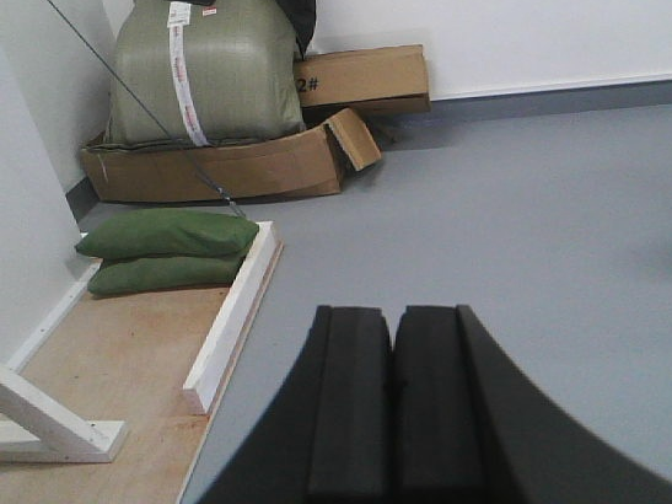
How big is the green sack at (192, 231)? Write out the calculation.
True size: about 46.0 cm
Edges: (87, 235), (256, 230)
Size in the image = sqrt((256 - 87)^2 + (235 - 230)^2) = 169 px
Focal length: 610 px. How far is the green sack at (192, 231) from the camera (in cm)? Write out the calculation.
Distance = focal length * true size / size in the image = 610 * 46.0 / 169 = 166.0 cm
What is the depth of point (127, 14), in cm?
243.7
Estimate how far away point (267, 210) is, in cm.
207.9
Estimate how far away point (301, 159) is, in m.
2.012
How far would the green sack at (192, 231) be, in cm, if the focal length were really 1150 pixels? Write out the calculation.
Distance = focal length * true size / size in the image = 1150 * 46.0 / 169 = 313.0 cm
